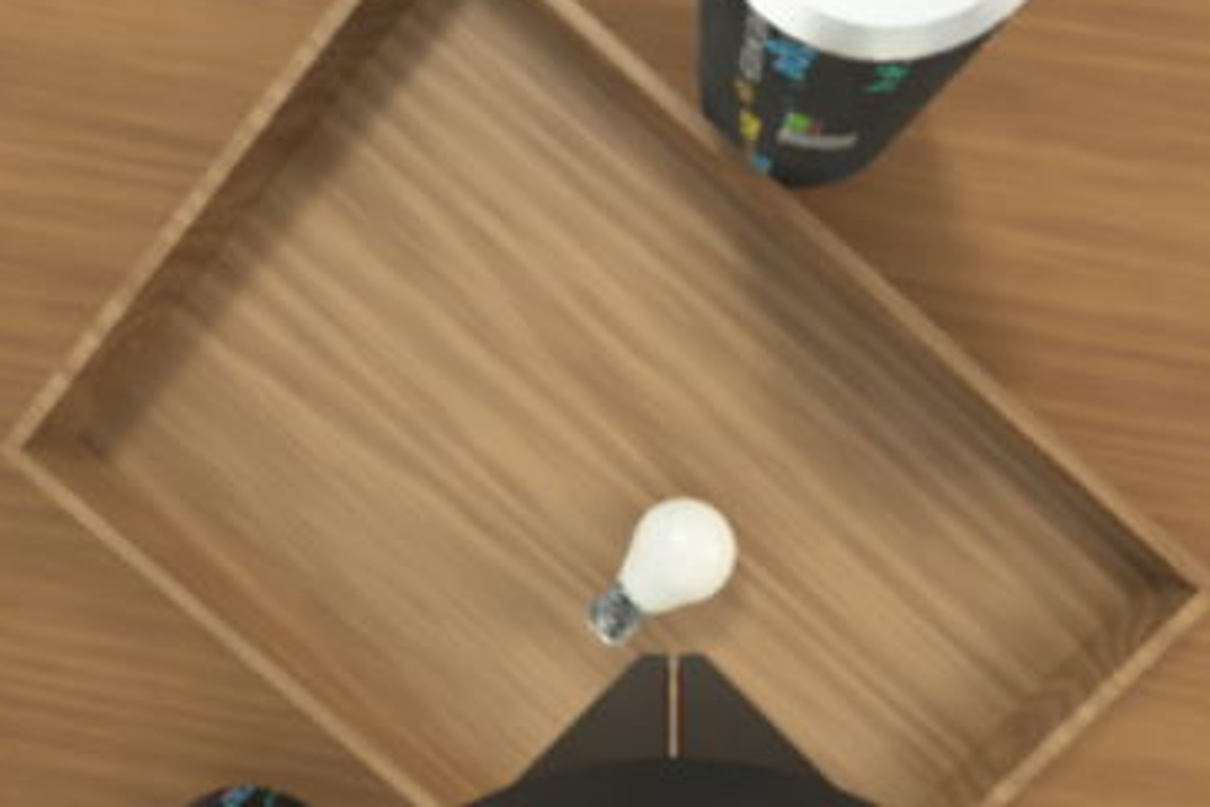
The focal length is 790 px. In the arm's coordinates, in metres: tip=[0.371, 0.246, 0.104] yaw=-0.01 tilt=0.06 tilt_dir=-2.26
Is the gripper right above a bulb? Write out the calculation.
Bulb: pixel (665, 568)
Going straight down, the gripper lands at: (687, 535)
Offset right in the image ≈ -0.006 m
Offset up in the image ≈ -0.010 m
Image right, in the arm's axes = (cos(yaw), sin(yaw)) = (cos(-0.01), sin(-0.01)) = (1.000, -0.010)
Image up, in the arm's axes = (-sin(yaw), cos(yaw)) = (0.010, 1.000)
Move = offset right * image right + offset up * image up = -0.006 * (1.000, -0.010) + (-0.010) * (0.010, 1.000) = (-0.006, -0.010) m
Target = tip + move = (0.371, 0.246) + (-0.006, -0.010) = (0.365, 0.236) m
Distance to move = sqrt((-0.006)^2 + (-0.010)^2) = 0.012 m
Lined up (within 0.02 m)? 0.012 < 0.02, so yes
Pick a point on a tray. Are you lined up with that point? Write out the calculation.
Tray: pixel (565, 368)
Going straight down, the gripper lands at: (687, 535)
Offset right in the image ≈ -0.040 m
Offset up in the image ≈ 0.049 m
Image right, in the arm's axes = (cos(yaw), sin(yaw)) = (cos(-0.01), sin(-0.01)) = (1.000, -0.010)
Image up, in the arm's axes = (-sin(yaw), cos(yaw)) = (0.010, 1.000)
Move = offset right * image right + offset up * image up = -0.040 * (1.000, -0.010) + 0.049 * (0.010, 1.000) = (-0.040, 0.049) m
Target = tip + move = (0.371, 0.246) + (-0.040, 0.049) = (0.331, 0.295) m
Distance to move = sqrt((-0.040)^2 + 0.049^2) = 0.063 m
Lined up (within 0.02 m)? 0.063 >= 0.02, so no
